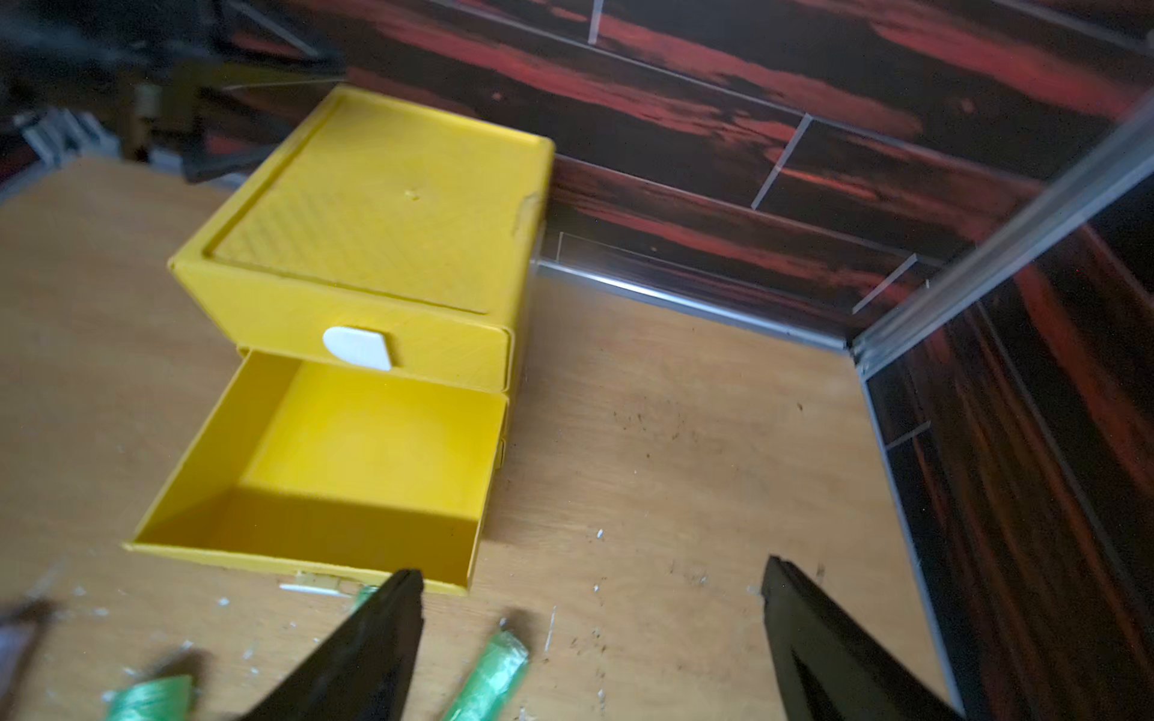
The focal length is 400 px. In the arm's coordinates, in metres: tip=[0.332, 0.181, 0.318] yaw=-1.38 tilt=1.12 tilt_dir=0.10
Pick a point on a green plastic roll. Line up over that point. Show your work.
Green plastic roll: pixel (494, 679)
Spot straight below the gripper: (518, 654)
Gap right in the image ≈ -0.015 m
Gap up in the image ≈ -0.015 m
Image right, in the arm's axes = (cos(yaw), sin(yaw)) = (cos(-1.38), sin(-1.38)) = (0.190, -0.982)
Image up, in the arm's axes = (-sin(yaw), cos(yaw)) = (0.982, 0.190)
Move = gap right × image right + gap up × image up = -0.015 × (0.190, -0.982) + (-0.015) × (0.982, 0.190) = (-0.018, 0.012) m
New position = tip + move = (0.332, 0.181) + (-0.018, 0.012) = (0.314, 0.193) m
Distance to move = √((-0.018)² + 0.012²) = 0.022 m
Lined up to begin with (within 0.02 m)? 0.022 ≥ 0.02, so no
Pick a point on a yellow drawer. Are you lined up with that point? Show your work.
Yellow drawer: pixel (378, 229)
Spot straight below the gripper: (518, 654)
Gap right in the image ≈ -0.123 m
Gap up in the image ≈ 0.201 m
Image right, in the arm's axes = (cos(yaw), sin(yaw)) = (cos(-1.38), sin(-1.38)) = (0.190, -0.982)
Image up, in the arm's axes = (-sin(yaw), cos(yaw)) = (0.982, 0.190)
Move = gap right × image right + gap up × image up = -0.123 × (0.190, -0.982) + 0.201 × (0.982, 0.190) = (0.174, 0.159) m
New position = tip + move = (0.332, 0.181) + (0.174, 0.159) = (0.506, 0.340) m
Distance to move = √(0.174² + 0.159²) = 0.236 m
Lined up (within 0.02 m)? 0.236 ≥ 0.02, so no
